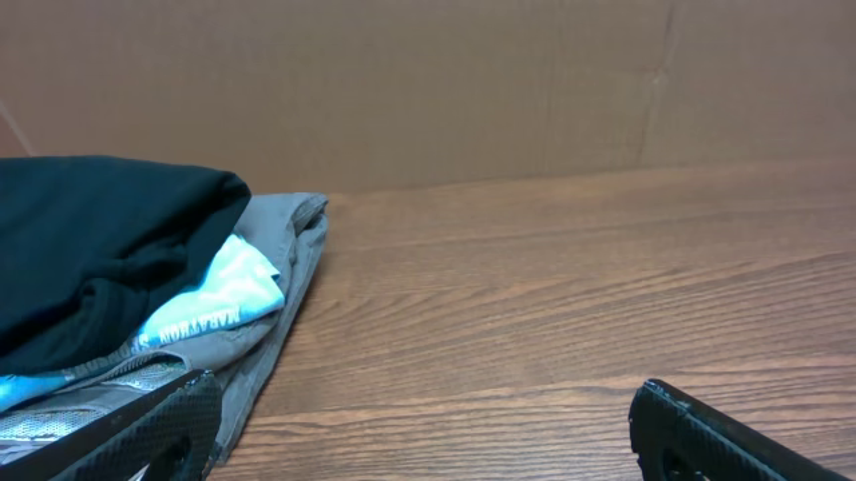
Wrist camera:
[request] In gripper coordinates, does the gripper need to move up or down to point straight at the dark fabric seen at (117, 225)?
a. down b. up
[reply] a.
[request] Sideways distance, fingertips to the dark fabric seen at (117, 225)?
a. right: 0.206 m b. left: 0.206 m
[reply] b.
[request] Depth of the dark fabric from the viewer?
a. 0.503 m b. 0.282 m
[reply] b.
